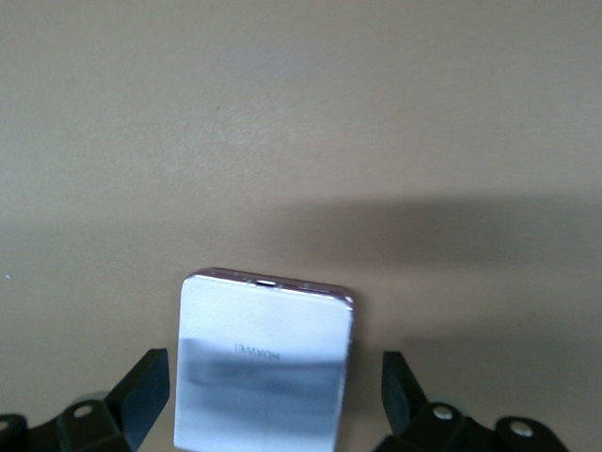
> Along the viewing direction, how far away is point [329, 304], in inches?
Approximately 5.8 in.
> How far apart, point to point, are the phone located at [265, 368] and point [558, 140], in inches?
They're about 6.0 in apart.
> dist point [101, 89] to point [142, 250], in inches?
Looks like 3.0 in.
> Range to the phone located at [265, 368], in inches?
Roughly 6.0 in.
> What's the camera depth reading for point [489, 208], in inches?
It's about 6.0 in away.
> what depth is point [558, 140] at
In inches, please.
Somewhere near 5.7 in.
